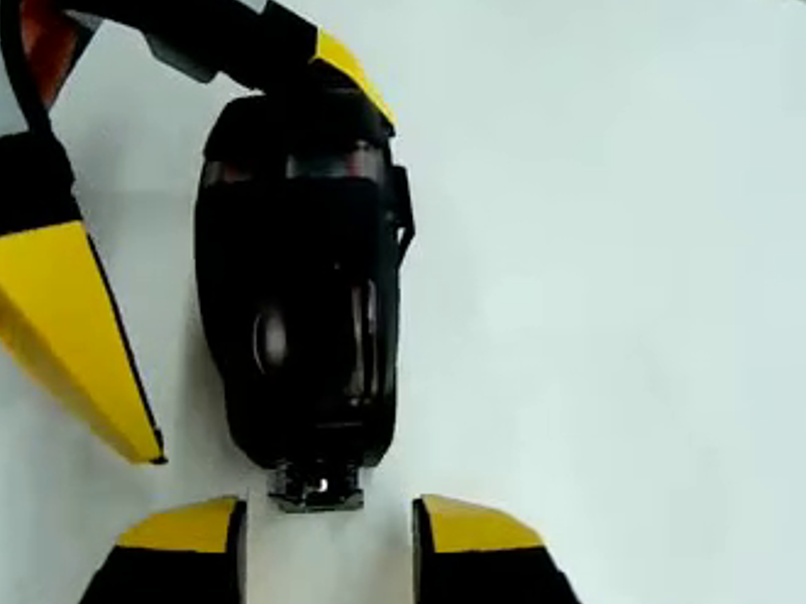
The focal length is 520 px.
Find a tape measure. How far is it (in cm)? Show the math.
Position in the image: (301, 262)
Edges: (196, 287), (399, 287)
Size in the image = 399 - 196 = 203 px
Real size ~ 4.7 cm
Distance from the camera = focal length * real size / size in the image = 520 * 4.7 / 203 = 12.0 cm
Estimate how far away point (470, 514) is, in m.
0.097
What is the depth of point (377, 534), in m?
0.134
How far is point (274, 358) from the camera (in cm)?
11.4
